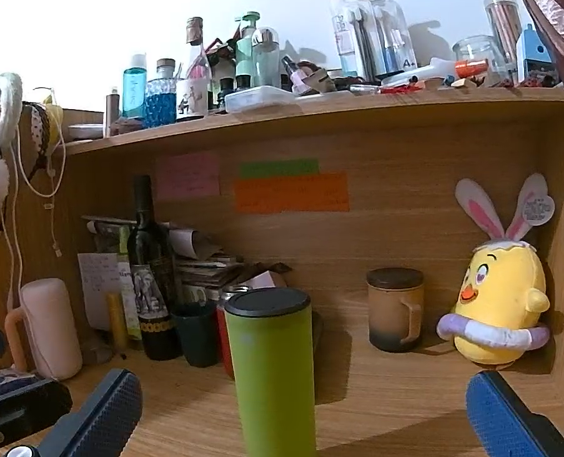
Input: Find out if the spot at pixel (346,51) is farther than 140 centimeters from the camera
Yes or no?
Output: no
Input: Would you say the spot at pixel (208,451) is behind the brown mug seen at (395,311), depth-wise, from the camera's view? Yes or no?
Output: no
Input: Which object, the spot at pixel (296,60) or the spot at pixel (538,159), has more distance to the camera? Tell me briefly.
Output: Probably the spot at pixel (296,60).
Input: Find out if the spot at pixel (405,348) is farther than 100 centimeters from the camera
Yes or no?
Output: no
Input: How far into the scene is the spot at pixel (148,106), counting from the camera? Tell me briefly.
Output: Somewhere near 53.6 centimeters.
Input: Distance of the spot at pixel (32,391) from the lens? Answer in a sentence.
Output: I'd say 11.5 centimeters.
